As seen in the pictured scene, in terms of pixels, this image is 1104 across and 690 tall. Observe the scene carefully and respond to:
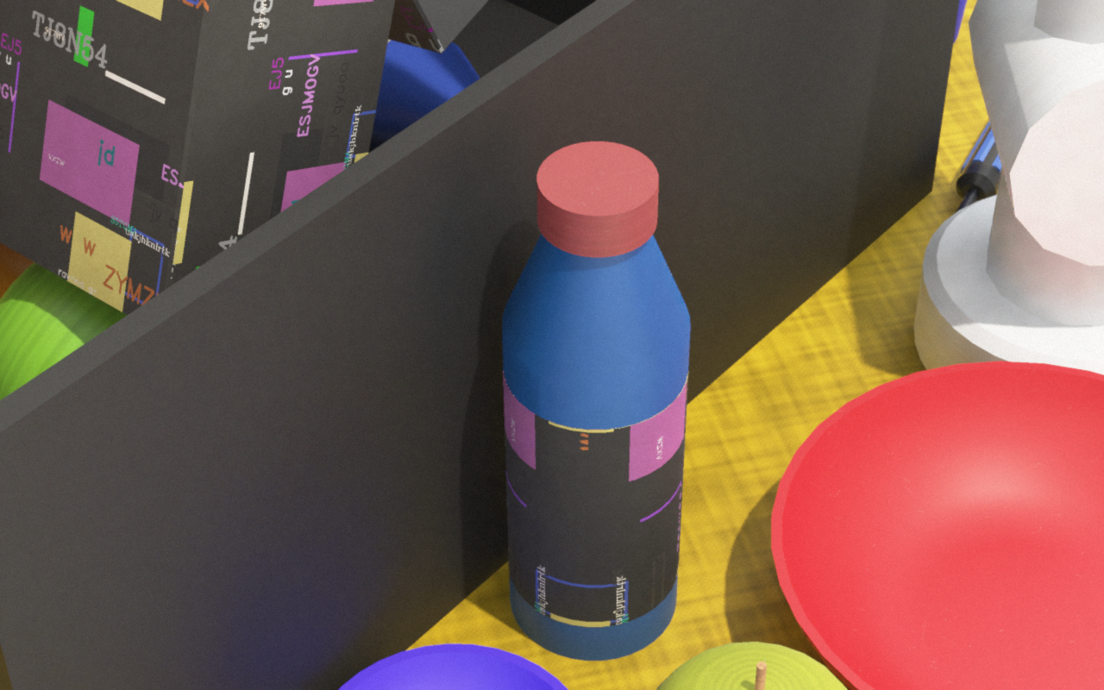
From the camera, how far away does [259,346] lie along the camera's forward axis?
1.626ft

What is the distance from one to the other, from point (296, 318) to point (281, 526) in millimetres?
62

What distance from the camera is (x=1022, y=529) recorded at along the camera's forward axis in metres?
0.643

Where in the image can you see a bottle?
(595, 411)

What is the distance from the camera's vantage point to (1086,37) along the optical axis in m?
0.601

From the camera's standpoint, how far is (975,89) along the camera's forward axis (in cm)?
81.9

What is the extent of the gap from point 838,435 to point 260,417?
0.652ft

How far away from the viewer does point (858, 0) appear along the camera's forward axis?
25.94 inches

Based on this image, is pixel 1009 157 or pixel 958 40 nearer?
pixel 1009 157

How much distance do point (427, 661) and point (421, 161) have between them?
15.4 centimetres

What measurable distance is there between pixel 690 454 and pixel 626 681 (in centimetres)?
9.4

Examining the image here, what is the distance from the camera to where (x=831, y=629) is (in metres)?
0.598

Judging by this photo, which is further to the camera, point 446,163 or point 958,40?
point 958,40

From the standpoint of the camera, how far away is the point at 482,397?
58.6cm

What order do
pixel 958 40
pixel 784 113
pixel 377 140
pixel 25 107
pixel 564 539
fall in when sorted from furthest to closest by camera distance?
1. pixel 958 40
2. pixel 377 140
3. pixel 784 113
4. pixel 564 539
5. pixel 25 107

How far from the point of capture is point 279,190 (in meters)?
0.534

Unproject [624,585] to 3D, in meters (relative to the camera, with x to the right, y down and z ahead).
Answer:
(0.020, 0.066, 0.591)

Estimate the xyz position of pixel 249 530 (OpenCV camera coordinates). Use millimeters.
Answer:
(-74, 46, 526)
